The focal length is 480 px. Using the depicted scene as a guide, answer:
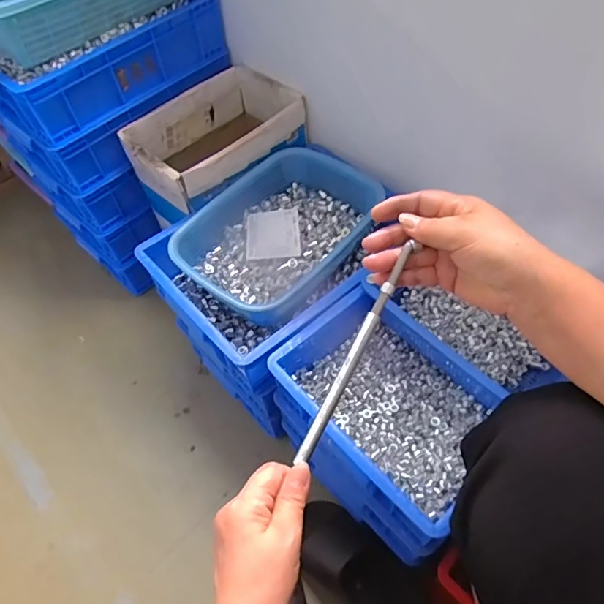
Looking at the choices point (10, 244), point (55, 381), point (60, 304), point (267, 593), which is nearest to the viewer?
point (267, 593)

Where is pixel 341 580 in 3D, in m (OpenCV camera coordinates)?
(0.057, 0.402, 0.688)

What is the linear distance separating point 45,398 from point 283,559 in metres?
0.854

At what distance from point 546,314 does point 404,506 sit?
0.986 ft

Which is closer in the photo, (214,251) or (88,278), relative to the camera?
(214,251)

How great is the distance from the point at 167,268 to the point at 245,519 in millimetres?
512

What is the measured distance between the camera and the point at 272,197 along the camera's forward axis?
90.1cm

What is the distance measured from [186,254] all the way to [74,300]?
50.2cm

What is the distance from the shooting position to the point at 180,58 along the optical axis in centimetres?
89.7

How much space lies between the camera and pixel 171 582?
77.9 centimetres

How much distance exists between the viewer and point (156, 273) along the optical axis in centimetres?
76.2

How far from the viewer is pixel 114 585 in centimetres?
78.4

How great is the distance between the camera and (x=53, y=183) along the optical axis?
0.968m

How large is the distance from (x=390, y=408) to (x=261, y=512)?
0.384 meters

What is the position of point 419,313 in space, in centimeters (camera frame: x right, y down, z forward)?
(18.3, 1.8, 74.7)

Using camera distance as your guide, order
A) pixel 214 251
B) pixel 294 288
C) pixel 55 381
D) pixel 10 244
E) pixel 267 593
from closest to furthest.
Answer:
pixel 267 593 < pixel 294 288 < pixel 214 251 < pixel 55 381 < pixel 10 244

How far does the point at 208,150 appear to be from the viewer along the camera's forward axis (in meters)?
1.037

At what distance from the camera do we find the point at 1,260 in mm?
1275

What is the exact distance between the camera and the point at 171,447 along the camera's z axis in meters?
0.923

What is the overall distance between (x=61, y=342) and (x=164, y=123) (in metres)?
0.540

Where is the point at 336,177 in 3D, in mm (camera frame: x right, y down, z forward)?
(63, -227, 869)

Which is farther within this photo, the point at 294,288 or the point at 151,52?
the point at 151,52

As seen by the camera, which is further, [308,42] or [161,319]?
[161,319]
